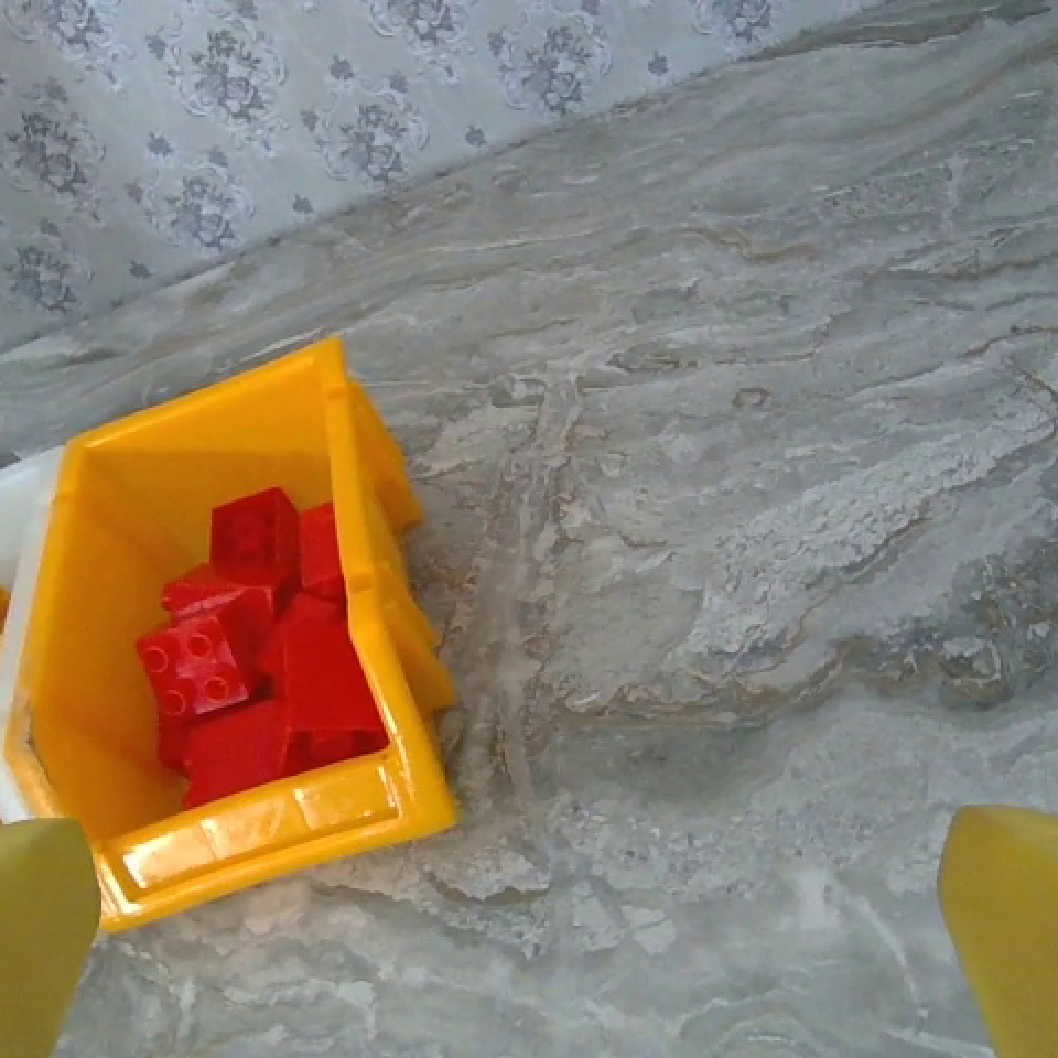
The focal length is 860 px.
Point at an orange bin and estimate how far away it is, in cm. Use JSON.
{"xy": [289, 424], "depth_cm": 33.7}
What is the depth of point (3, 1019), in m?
0.078
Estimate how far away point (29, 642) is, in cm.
27.9
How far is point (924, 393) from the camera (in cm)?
32.7
